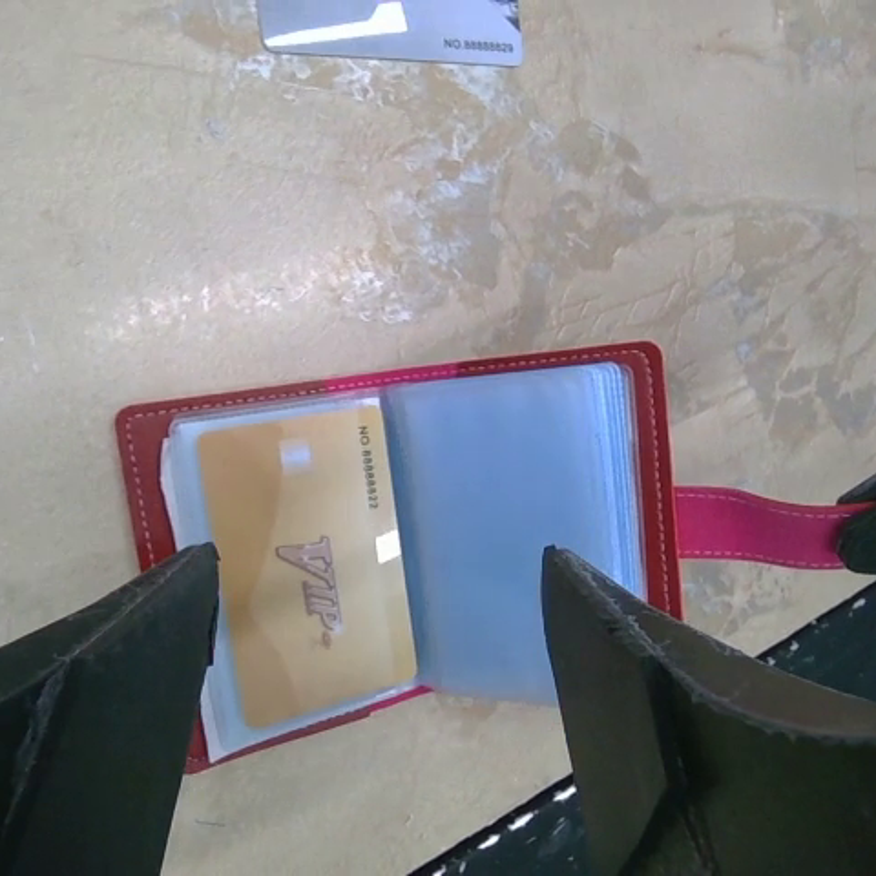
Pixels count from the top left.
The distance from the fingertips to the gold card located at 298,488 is 61 mm.
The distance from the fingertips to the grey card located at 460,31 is 171 mm.
